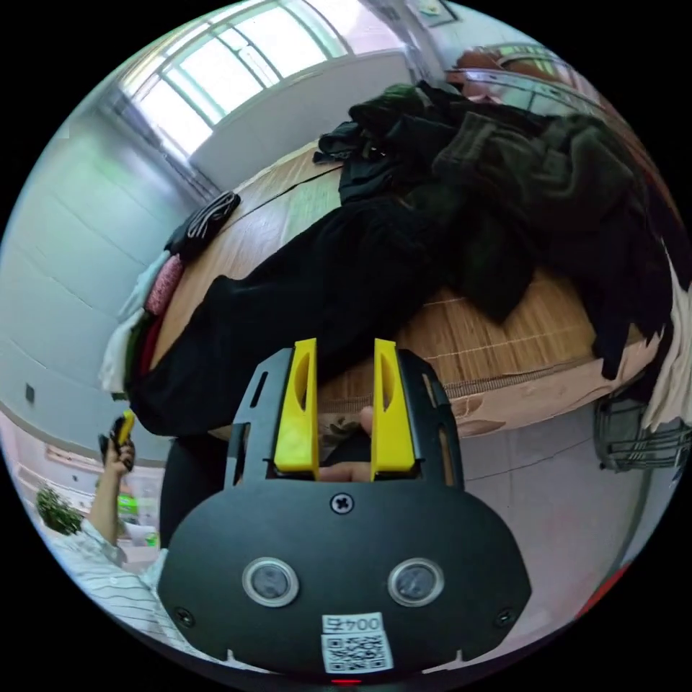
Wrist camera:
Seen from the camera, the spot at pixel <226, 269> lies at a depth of 87.4 centimetres.
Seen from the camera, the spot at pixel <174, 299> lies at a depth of 120.9 centimetres.
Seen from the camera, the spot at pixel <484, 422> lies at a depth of 36.5 centimetres.
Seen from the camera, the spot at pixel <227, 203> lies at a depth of 124.3 centimetres.
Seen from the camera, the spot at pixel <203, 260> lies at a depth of 115.0 centimetres.
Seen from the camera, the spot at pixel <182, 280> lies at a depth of 126.4 centimetres.
